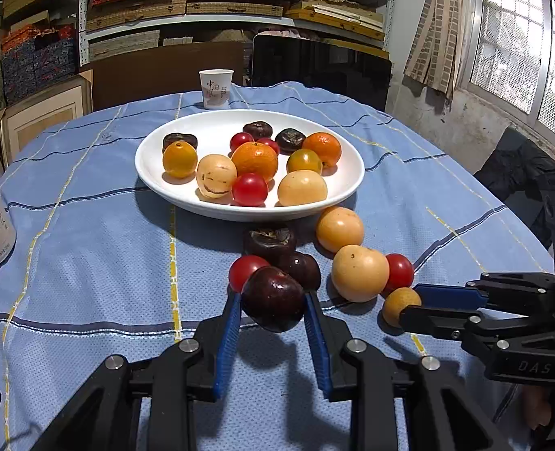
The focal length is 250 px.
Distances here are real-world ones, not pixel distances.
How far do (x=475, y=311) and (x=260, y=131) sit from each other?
12.37 inches

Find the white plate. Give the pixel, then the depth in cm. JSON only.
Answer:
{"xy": [145, 165], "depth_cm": 22.1}

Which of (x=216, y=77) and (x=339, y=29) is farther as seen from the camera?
(x=339, y=29)

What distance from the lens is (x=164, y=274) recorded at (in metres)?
0.166

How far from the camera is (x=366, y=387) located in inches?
2.20

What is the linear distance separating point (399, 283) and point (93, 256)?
0.805ft

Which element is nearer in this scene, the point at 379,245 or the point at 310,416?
the point at 310,416

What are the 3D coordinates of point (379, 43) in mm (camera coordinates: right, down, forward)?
(739, -1319, 1327)

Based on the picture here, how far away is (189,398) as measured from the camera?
5.7cm

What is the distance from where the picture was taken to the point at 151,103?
1.635 ft

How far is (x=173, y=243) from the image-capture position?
0.190 metres

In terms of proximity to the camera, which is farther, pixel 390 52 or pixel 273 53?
pixel 390 52

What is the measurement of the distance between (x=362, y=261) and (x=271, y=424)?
0.113 m

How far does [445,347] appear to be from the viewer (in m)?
0.139

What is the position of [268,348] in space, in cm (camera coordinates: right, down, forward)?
(-0.5, 7.4, 13.8)

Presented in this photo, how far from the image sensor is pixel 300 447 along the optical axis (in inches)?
3.63

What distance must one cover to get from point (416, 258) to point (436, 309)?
96 millimetres

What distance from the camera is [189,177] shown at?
248 millimetres

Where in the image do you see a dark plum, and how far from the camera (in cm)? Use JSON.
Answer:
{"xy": [273, 303], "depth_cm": 10.6}

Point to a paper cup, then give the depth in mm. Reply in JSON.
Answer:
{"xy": [215, 88], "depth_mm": 442}
